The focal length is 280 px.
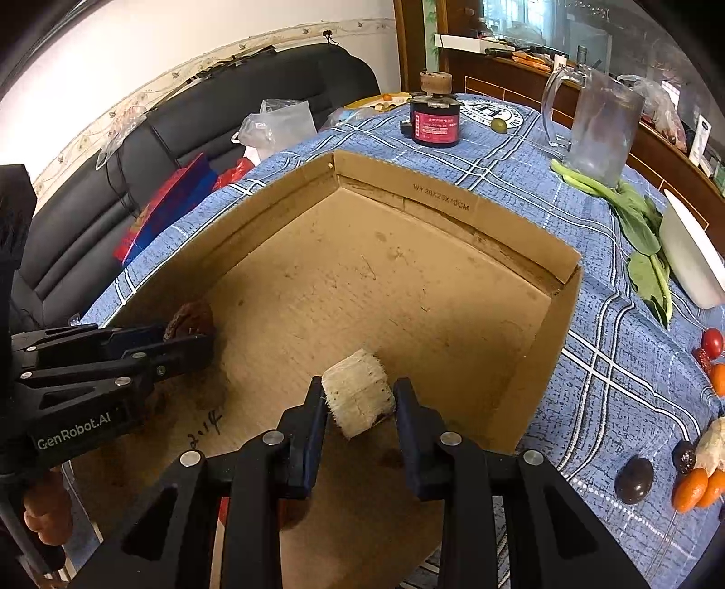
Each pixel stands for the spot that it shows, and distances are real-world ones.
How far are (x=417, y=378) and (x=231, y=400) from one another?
9.9cm

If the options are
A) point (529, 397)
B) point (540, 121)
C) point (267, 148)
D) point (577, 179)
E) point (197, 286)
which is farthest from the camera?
point (267, 148)

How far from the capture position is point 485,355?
13.5cm

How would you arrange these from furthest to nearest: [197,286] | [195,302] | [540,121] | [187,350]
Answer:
[540,121], [197,286], [195,302], [187,350]

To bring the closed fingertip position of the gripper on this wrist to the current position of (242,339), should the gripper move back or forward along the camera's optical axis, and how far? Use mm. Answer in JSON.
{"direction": "forward", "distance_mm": 26}

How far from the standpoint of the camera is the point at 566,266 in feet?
0.411

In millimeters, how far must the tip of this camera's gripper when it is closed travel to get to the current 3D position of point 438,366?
41

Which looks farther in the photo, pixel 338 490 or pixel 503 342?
pixel 503 342

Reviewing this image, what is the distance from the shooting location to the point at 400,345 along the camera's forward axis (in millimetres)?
144

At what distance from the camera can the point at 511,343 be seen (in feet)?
0.448

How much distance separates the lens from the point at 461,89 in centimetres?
76.8

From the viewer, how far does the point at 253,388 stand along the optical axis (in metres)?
0.138

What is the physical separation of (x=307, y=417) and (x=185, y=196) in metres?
0.664

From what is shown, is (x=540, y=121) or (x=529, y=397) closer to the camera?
(x=529, y=397)

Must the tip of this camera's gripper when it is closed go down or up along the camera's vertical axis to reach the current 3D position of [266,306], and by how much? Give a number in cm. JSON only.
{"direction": "up", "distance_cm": 4.0}

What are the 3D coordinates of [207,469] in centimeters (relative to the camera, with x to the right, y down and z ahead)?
(-4.5, 4.7, 6.4)

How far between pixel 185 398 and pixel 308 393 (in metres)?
0.093

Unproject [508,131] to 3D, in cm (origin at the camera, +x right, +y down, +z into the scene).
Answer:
(21.3, -25.7, 28.9)

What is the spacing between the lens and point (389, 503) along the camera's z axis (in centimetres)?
10.3

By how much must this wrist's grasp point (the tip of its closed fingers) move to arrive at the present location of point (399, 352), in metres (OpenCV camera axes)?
(0.020, -0.016, 0.013)

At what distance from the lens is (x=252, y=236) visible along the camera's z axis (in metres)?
0.193

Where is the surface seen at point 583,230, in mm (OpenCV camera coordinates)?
(197, -72, 176)

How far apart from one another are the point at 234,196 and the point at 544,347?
27.9 cm

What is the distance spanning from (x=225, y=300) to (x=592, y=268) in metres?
0.267

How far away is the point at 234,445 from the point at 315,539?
63mm

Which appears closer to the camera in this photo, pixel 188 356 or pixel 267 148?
pixel 188 356

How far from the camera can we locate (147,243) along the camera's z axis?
1.571 feet
